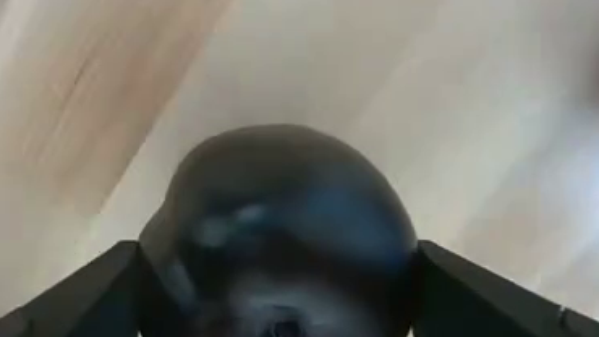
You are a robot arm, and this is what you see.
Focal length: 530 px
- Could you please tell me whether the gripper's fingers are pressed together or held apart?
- The fingers are held apart, with a rounded object between them.
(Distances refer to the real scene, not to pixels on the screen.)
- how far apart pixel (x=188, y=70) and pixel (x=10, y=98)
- Roughly 5 centimetres in a straight line.
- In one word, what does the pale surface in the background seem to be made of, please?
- Wood
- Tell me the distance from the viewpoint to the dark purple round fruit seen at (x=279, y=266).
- It's about 9 centimetres away.
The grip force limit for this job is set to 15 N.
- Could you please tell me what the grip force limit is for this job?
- 15 N
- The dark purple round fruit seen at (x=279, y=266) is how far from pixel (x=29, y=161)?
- 8 centimetres or so.
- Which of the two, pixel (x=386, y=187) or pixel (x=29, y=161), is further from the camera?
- Pixel (x=29, y=161), it's more distant.
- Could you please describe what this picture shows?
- A blurry close-up shows a dark, shiny, rounded object between two black gripper fingers, above a pale surface that looks like wood.
